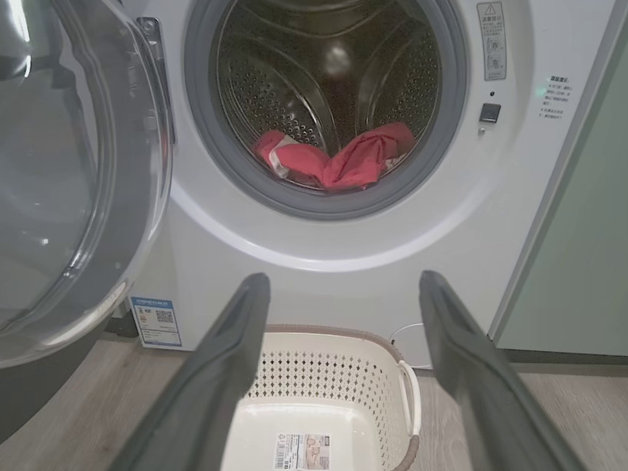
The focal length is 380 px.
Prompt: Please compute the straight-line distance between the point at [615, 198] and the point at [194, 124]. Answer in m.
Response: 0.597 m

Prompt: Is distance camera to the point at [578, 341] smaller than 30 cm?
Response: nope

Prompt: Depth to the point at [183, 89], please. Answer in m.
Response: 0.508 m

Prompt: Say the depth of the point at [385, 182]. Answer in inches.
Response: 21.7 in

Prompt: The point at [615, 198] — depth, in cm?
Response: 50.3 cm

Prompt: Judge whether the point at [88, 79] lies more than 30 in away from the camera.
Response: nope

